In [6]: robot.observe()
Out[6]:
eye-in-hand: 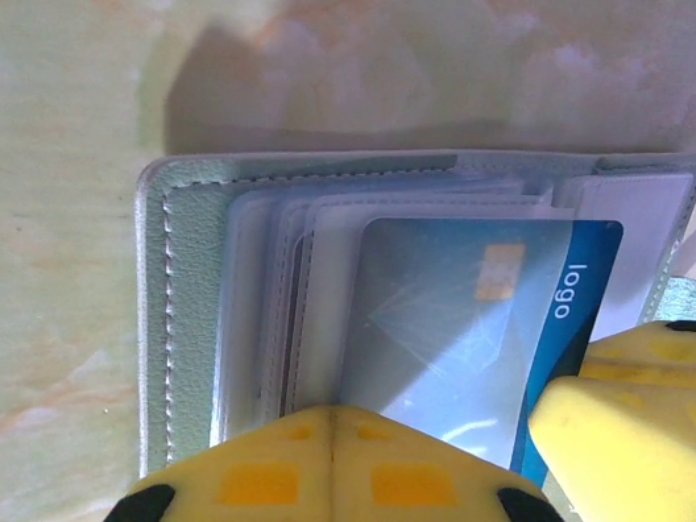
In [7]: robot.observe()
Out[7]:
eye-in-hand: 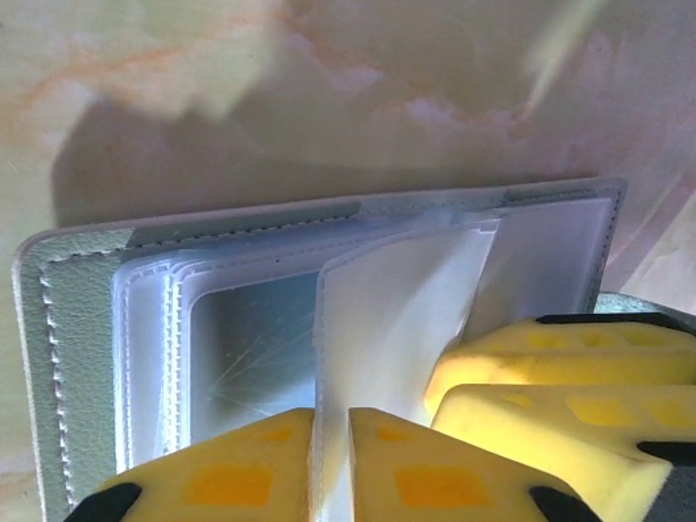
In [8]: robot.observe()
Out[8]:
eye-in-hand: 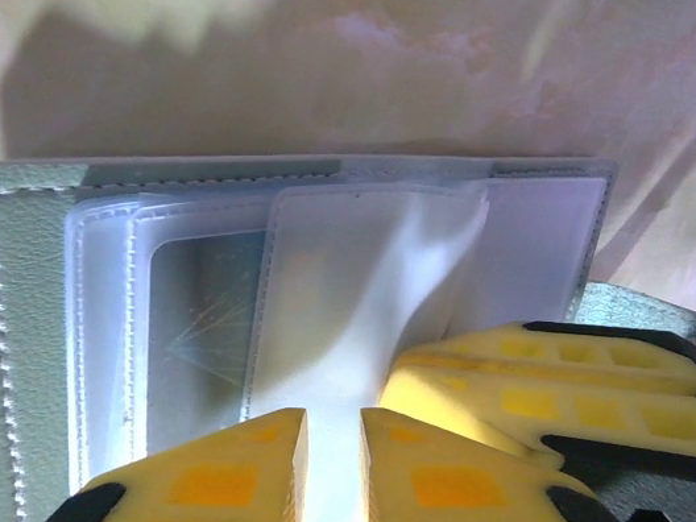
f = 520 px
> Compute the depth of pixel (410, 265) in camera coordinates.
110 millimetres
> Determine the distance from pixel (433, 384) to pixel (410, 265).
25 millimetres
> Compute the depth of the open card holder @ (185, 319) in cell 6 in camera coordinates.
78 millimetres
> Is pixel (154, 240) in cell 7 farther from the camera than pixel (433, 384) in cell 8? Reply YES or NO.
NO
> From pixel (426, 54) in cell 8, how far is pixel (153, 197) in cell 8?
60 millimetres
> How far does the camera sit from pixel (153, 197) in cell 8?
73 millimetres
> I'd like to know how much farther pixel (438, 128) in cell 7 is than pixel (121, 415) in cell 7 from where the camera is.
24 millimetres
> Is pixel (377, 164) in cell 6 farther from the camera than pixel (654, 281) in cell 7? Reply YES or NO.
NO
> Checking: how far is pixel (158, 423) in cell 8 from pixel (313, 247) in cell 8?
40 millimetres
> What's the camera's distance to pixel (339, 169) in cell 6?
84 millimetres
